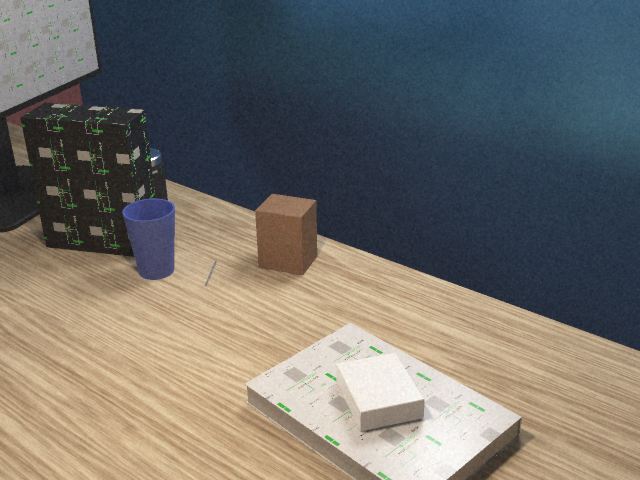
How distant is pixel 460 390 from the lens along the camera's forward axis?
2.911 ft

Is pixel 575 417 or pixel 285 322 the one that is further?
pixel 285 322

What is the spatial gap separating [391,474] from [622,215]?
702 mm

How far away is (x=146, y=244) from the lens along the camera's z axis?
1121 mm

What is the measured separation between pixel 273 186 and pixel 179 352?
2.672ft

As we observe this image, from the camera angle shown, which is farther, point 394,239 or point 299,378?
point 394,239

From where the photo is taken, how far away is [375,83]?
58.71 inches

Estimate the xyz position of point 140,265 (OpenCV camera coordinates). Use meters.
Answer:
(-0.253, 0.036, 1.148)

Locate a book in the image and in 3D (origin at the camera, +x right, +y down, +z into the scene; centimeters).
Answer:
[390,450], at (7.0, 20.9, 80.7)

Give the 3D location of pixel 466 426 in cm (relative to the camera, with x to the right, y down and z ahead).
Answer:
(15.1, 19.2, 83.6)

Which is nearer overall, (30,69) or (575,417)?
(575,417)

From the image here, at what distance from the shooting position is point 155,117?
6.367 ft

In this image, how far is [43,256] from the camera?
4.004ft

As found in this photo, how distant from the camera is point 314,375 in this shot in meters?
0.914

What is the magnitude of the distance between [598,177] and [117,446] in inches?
33.19

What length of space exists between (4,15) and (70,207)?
1.173ft

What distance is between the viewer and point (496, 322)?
104.8 centimetres

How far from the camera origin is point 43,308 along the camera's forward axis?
3.590ft
